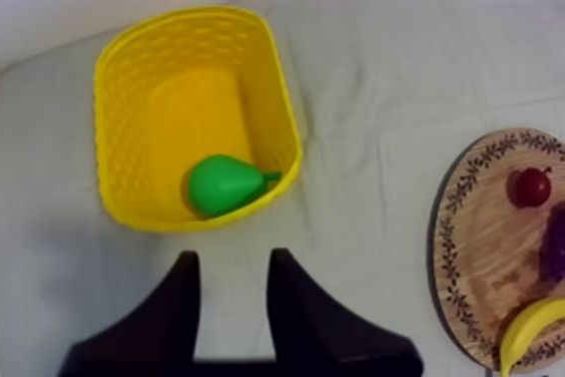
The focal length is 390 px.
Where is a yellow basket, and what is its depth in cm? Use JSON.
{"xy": [191, 95], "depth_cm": 47.3}
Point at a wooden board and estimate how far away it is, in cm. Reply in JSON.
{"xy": [489, 278], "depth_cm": 39.4}
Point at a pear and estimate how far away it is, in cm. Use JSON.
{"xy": [226, 182], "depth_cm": 39.9}
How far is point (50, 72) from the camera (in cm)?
51.5
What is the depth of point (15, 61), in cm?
52.8
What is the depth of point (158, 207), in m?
0.44
